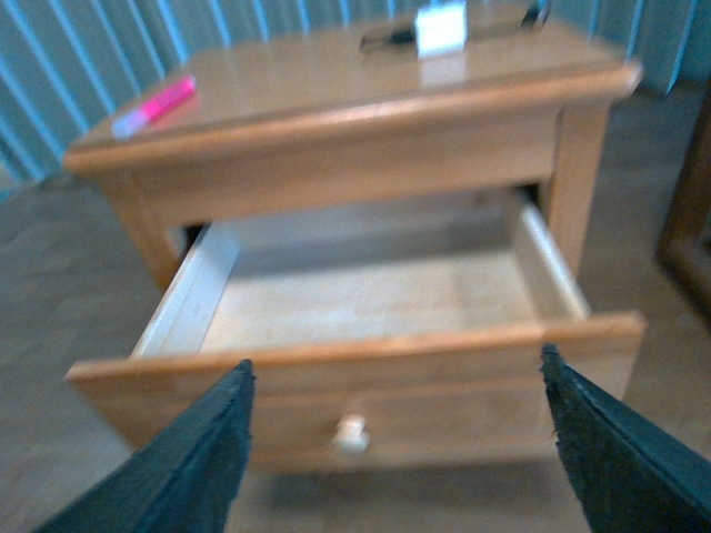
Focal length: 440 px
what sideways move puts the gripper in line with the drawer located at (367, 358) in mm? Answer in JSON. Count left as positive.
Answer:
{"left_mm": 2}
Along the gripper's forward direction, how far do the fingertips have left to the drawer located at (367, 358) in mm? Answer in JSON.
Answer:
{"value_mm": 131}
